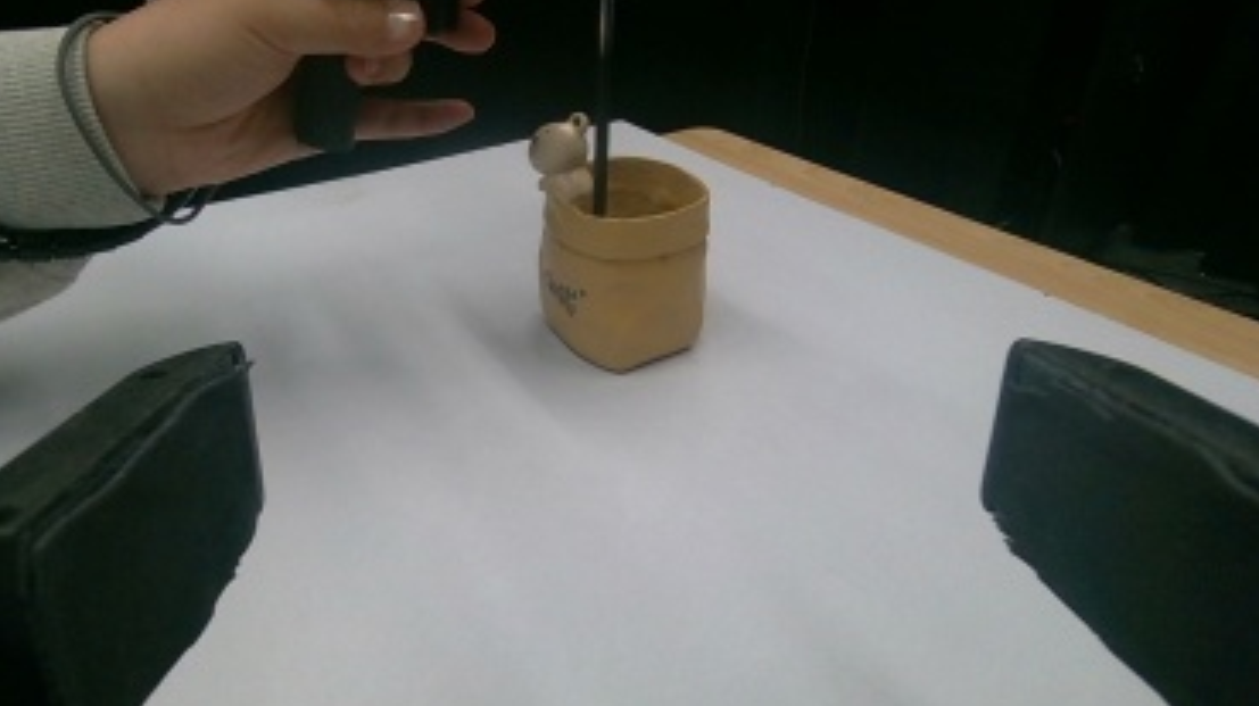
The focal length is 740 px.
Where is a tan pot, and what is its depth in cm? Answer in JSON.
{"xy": [619, 257], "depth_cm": 31.0}
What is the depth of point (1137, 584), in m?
0.07
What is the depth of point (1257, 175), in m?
1.57
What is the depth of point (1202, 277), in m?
1.67
